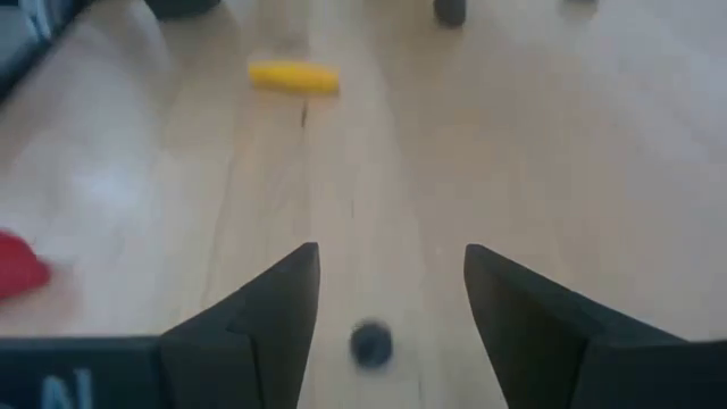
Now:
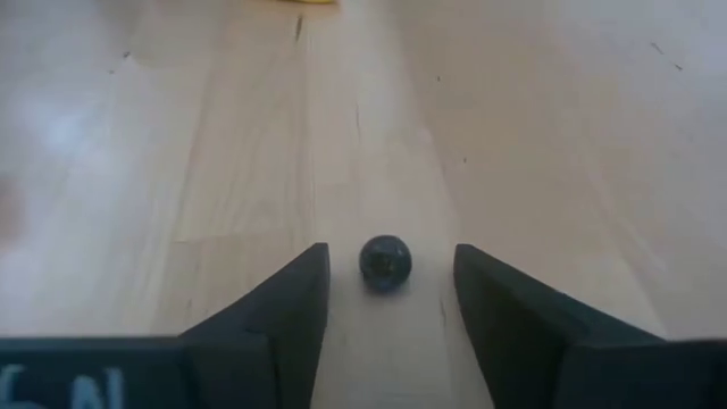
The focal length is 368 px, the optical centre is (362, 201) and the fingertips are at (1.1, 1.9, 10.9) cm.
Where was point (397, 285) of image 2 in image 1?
[380, 364]
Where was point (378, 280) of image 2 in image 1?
[365, 359]
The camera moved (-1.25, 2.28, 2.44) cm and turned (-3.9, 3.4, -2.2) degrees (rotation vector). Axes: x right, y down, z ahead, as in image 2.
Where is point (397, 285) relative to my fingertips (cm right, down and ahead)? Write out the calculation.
Same point in image 1: (380, 364)
Lens distortion: small
With the camera's turn undone = (380, 364) rotated by (3.9, -3.4, 2.2) degrees = (352, 335)
Disparity in y = 335 - 285 = 50 px
Pixels from centre = 335 - 201 = 134 px
Depth = (focal length * move down - pixels from centre * move ahead) / disparity = (368 * 2.28 - 134 * 2.44) / 50 = (839.04 - 326.96) / 50 = 512.08 / 50 = 10.2 cm
Right of the camera = (x - centre x) * depth / focal length = (397 - 362) * 10.2 / 368 = 1.0 cm
Down from the camera = (y - centre y) * depth / focal length = (285 - 201) * 10.2 / 368 = 2.3 cm
Offset = (right, down, depth) - fingertips = (1.0, 2.3, 10.2) - (1.1, 1.9, 10.9) = (-0.1, 0.4, -0.7) cm
Between the fingers? yes
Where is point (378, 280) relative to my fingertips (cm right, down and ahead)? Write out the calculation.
Same point in image 1: (365, 359)
Lens distortion: small
With the camera's turn undone = (365, 359) rotated by (3.9, -3.4, 2.2) degrees = (338, 330)
Disparity in y = 330 - 280 = 50 px
Pixels from centre = 330 - 201 = 129 px
Depth = (focal length * move down - pixels from centre * move ahead) / disparity = (368 * 2.28 - 129 * 2.44) / 50 = (839.04 - 314.76) / 50 = 524.28 / 50 = 10.5 cm
Right of the camera = (x - centre x) * depth / focal length = (378 - 362) * 10.5 / 368 = 0.5 cm
Down from the camera = (y - centre y) * depth / focal length = (280 - 201) * 10.5 / 368 = 2.3 cm
Offset = (right, down, depth) - fingertips = (0.5, 2.3, 10.5) - (1.1, 1.9, 10.9) = (-0.6, 0.4, -0.4) cm
Between the fingers? yes
